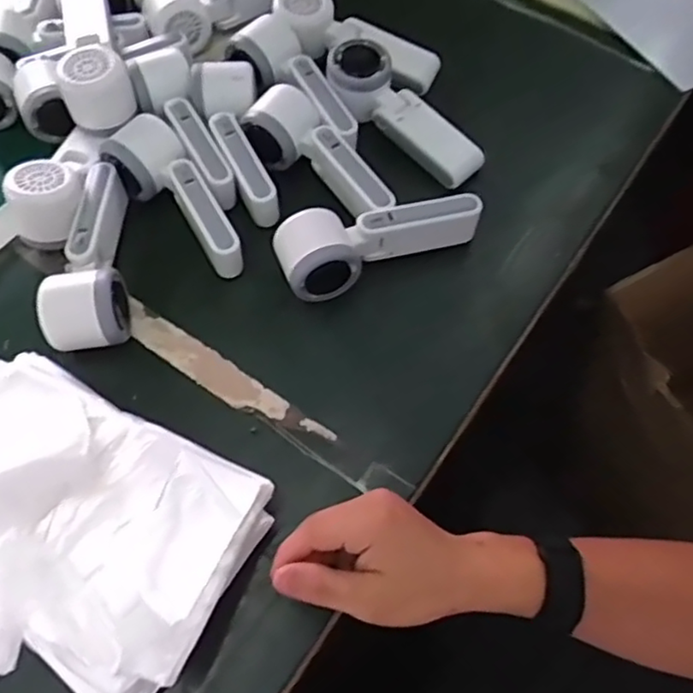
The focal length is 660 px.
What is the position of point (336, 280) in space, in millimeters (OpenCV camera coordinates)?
(-8, -52, 519)

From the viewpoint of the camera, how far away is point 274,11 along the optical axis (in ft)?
2.060

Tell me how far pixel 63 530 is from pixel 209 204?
0.269 m

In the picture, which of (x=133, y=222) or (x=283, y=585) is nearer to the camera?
(x=283, y=585)

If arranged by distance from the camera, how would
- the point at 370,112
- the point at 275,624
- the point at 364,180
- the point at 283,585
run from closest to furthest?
the point at 283,585, the point at 275,624, the point at 364,180, the point at 370,112

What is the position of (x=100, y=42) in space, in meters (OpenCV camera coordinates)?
(-0.219, -0.271, 0.586)

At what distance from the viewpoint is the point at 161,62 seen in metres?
0.594

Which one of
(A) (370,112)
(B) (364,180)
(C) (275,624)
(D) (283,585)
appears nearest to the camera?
(D) (283,585)

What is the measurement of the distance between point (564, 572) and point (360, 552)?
131 mm

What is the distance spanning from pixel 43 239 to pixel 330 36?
0.330 m

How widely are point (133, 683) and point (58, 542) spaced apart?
97 millimetres

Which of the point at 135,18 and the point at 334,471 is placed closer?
the point at 334,471

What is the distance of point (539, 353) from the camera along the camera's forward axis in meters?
0.600

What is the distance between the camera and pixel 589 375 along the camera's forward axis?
0.614 metres

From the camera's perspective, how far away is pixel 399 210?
526 mm

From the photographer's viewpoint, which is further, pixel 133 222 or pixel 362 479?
pixel 133 222

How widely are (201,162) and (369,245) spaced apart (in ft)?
0.538

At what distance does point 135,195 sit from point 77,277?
12.4 cm

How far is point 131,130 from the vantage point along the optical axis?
57.0cm

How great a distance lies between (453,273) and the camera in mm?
553

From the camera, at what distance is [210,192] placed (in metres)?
0.543

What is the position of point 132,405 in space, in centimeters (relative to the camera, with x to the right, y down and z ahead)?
(-16.4, 4.5, 50.2)

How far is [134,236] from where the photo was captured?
0.585 m
